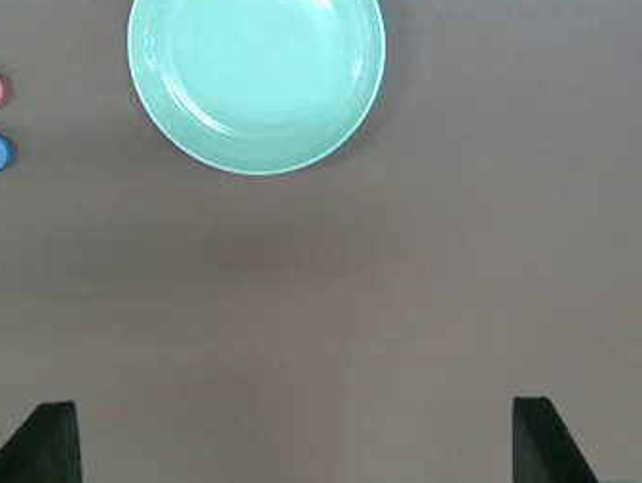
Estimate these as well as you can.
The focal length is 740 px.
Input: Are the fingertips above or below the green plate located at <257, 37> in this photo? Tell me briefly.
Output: The fingertips appear below the green plate located at <257, 37> in the photo.
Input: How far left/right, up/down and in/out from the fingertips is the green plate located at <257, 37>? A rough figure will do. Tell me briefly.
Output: 0.05 m left, 0.09 m up and 0.44 m forward, gripper frame.
